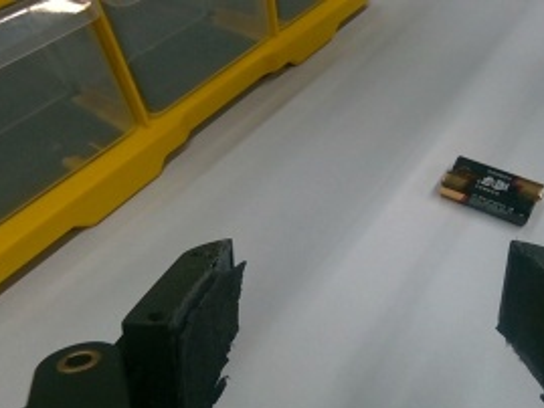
Looking at this photo, what's the depth of the organizer located at (x=61, y=89)?
Roughly 20.8cm.

What length does the battery have?
Around 4.9cm long.

Distance of the organizer located at (x=61, y=89) relative to the battery located at (x=478, y=186)?
It comes to 21.5cm.

I'd like the distance from the camera to the battery.
About 24.0cm.

